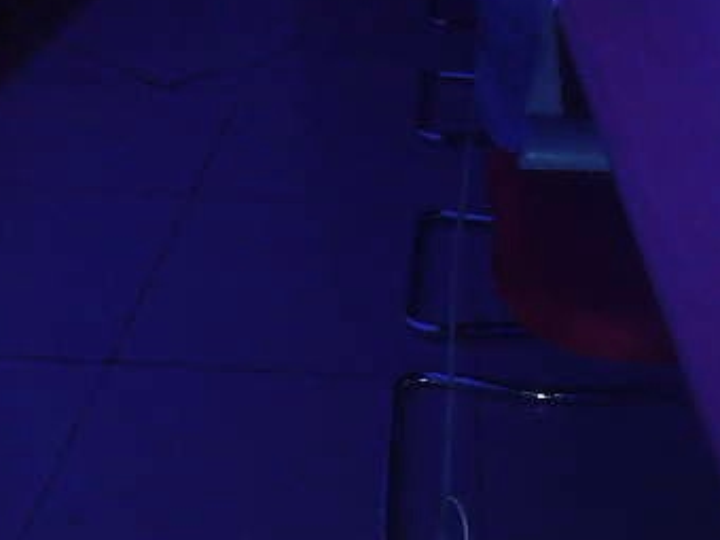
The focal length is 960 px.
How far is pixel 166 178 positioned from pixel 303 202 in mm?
332

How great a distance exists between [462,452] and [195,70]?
5.651 feet

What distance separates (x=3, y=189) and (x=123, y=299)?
56.3 cm

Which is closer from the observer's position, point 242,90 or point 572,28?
point 572,28

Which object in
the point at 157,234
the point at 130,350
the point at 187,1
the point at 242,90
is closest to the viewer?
the point at 130,350

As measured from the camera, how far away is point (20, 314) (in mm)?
1779

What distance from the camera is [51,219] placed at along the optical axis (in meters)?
2.085

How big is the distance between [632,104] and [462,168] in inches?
68.78

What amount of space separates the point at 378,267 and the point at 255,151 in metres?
0.607

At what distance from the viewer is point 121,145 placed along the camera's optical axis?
240.2cm

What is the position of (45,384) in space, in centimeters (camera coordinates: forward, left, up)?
(160.9, 51.4, -18.9)

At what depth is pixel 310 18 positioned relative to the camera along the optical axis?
3239 mm

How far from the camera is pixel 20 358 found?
1668 mm

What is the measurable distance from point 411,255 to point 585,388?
0.523 m

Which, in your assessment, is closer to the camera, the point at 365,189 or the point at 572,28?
the point at 572,28

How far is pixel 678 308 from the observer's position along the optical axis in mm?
380

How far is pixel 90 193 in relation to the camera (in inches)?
85.91

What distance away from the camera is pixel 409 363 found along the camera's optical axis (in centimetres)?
165.5

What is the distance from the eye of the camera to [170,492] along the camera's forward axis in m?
1.396

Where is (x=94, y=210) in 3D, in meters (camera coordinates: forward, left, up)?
(2.114, 0.565, 0.124)

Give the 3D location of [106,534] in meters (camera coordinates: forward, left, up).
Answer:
(1.329, 0.347, -0.365)

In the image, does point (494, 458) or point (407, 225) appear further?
point (407, 225)

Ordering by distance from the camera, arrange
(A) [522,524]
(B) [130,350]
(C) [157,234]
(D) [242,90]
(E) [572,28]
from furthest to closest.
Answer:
(D) [242,90]
(C) [157,234]
(B) [130,350]
(A) [522,524]
(E) [572,28]
